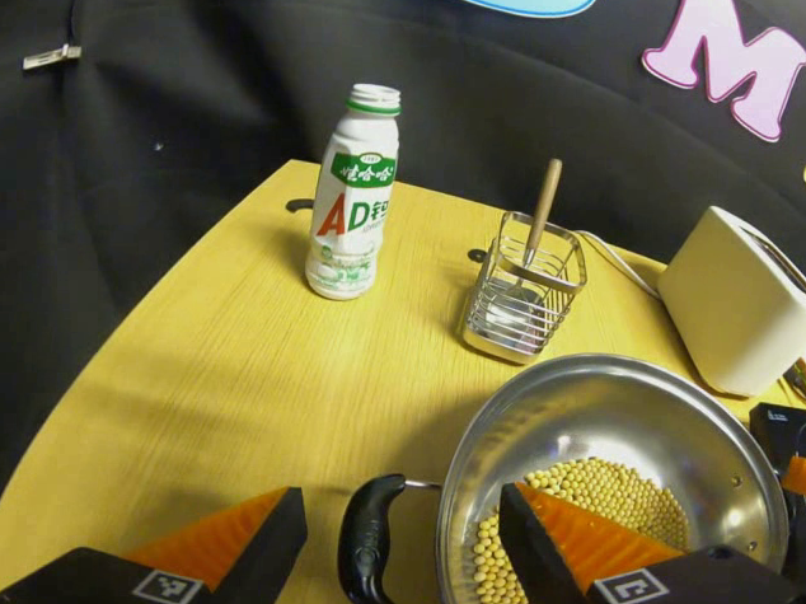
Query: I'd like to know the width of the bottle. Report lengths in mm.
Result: 54 mm.
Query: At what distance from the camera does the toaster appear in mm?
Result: 348 mm.
